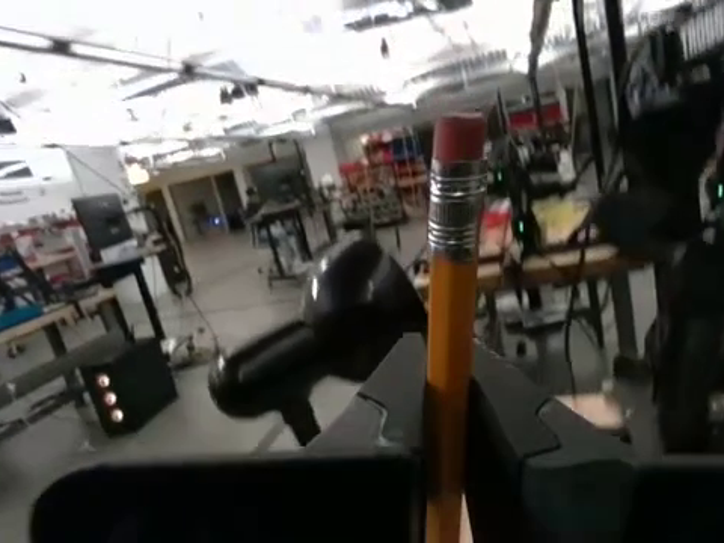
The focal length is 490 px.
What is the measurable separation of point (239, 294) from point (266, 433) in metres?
3.06

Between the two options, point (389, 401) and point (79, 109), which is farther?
point (79, 109)

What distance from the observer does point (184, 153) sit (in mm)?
5495

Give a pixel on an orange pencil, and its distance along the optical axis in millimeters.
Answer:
[447, 302], 76 millimeters

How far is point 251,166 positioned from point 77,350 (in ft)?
9.46

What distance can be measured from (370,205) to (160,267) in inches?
93.95

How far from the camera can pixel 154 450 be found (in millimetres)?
2941

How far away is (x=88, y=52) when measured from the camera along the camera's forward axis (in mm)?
3807

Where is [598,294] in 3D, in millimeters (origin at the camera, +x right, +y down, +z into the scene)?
(1289, 127, 2555)

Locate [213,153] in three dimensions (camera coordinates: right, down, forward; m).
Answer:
(-1.622, -1.305, 5.550)

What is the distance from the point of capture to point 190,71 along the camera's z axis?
16.119 feet

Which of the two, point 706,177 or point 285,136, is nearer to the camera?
point 706,177

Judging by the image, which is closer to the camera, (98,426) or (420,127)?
(98,426)

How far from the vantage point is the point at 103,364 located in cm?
318.4

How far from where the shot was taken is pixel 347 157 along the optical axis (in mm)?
5767

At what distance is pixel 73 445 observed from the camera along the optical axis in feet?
10.57

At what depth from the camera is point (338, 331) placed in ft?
1.20

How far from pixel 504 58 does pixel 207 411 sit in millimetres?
4658
